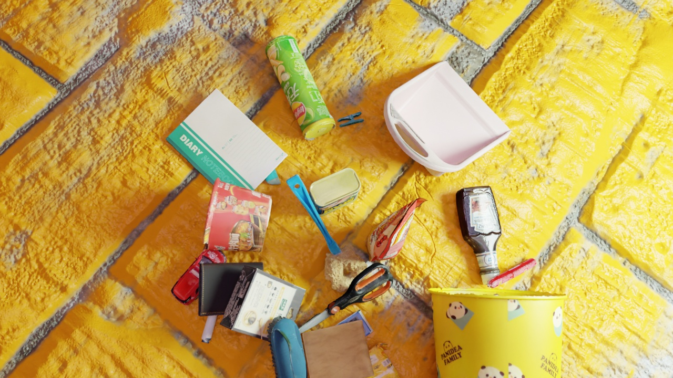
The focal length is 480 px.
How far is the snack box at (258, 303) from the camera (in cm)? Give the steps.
Edge pixels: (232, 291), (295, 318)
True span across the view ≈ 12.6 cm
Span in pixels = √((295 - 232)² + (318 - 291)²) = 69 px
Depth = focal length · true span / span in pixels = 480 · 12.6 / 69 = 87.7 cm
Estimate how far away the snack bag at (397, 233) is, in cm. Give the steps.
Edge pixels: (418, 198), (387, 259)
True span across the view ≈ 12.5 cm
Span in pixels = √((418 - 387)² + (259 - 198)²) = 68 px
Depth = focal length · true span / span in pixels = 480 · 12.5 / 68 = 88.2 cm
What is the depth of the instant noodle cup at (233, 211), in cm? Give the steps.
Edge pixels: (238, 186), (224, 250)
True span across the view ≈ 12.3 cm
Span in pixels = √((238 - 224)² + (250 - 186)²) = 66 px
Depth = focal length · true span / span in pixels = 480 · 12.3 / 66 = 89.5 cm
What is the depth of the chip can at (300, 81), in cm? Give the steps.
Edge pixels: (274, 38), (322, 135)
True span across the view ≈ 22.5 cm
Span in pixels = √((322 - 274)² + (135 - 38)²) = 108 px
Depth = focal length · true span / span in pixels = 480 · 22.5 / 108 = 100.0 cm
